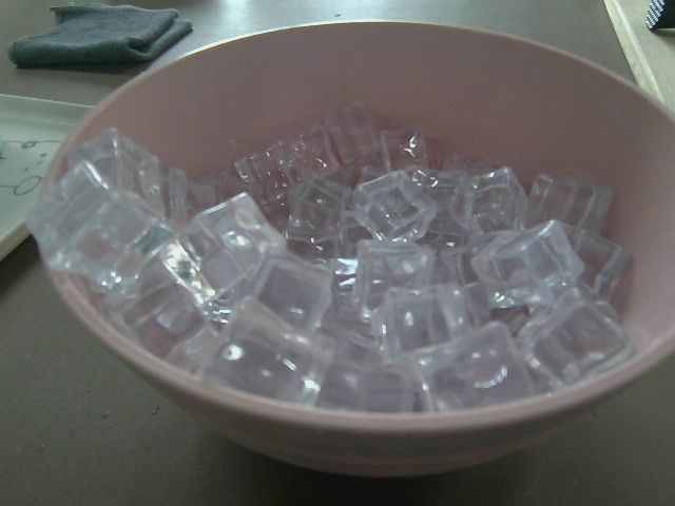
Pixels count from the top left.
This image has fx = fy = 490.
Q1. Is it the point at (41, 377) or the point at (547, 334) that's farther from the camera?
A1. The point at (41, 377)

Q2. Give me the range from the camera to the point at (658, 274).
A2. Around 14.6 cm

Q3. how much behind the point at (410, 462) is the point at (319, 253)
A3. Around 9.9 cm

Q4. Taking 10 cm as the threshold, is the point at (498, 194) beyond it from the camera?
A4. Yep

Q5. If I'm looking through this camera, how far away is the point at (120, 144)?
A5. Around 15.4 cm

